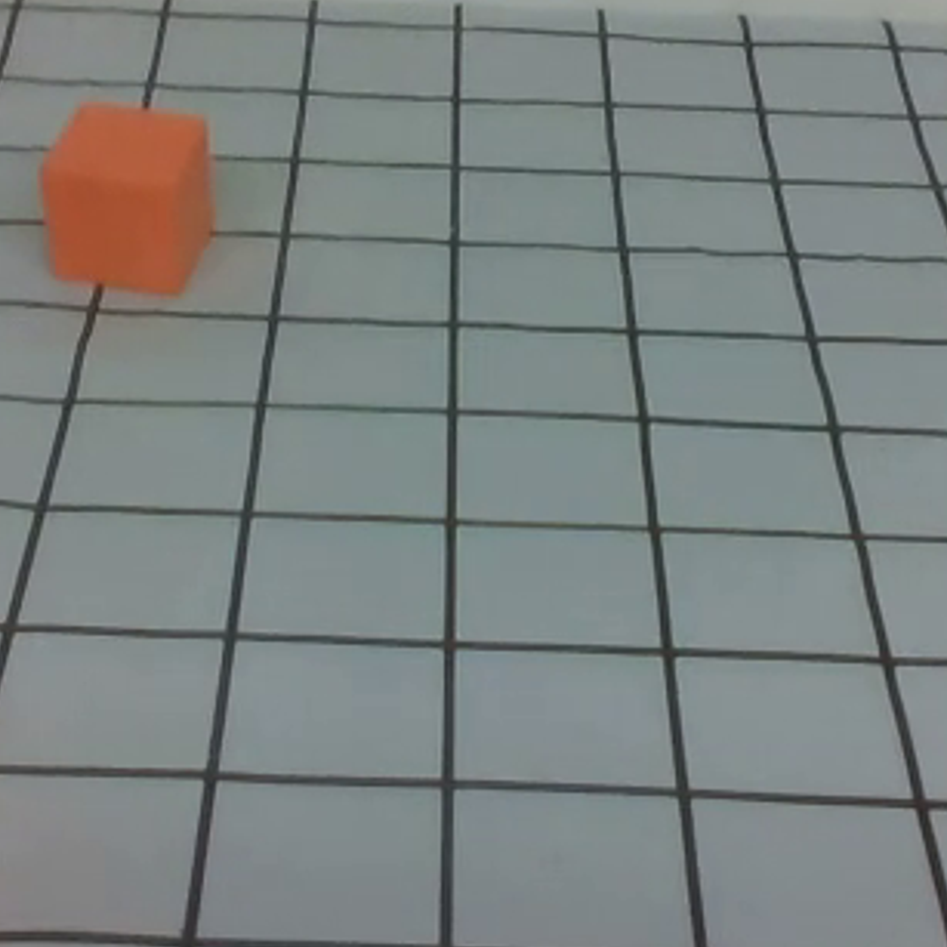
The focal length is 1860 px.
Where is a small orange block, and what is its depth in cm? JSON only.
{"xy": [124, 177], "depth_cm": 45.9}
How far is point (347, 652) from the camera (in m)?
0.394
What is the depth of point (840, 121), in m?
0.560
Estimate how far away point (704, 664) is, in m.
0.396
